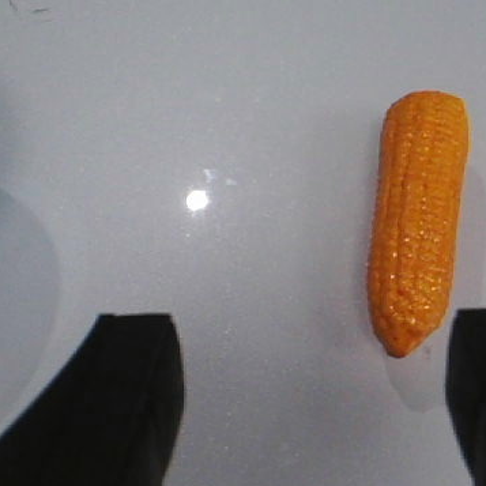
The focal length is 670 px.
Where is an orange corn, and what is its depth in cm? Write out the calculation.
Position in the image: (425, 134)
Edge pixels: (403, 355), (429, 91)
Size in the image = sqrt((429 - 403)^2 + (355 - 91)^2) = 265 px
Physical size: about 13.2 cm
Depth = focal length * physical size / size in the image = 670 * 13.2 / 265 = 33.4 cm
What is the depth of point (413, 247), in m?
0.298
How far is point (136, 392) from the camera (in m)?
0.090
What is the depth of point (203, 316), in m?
0.328
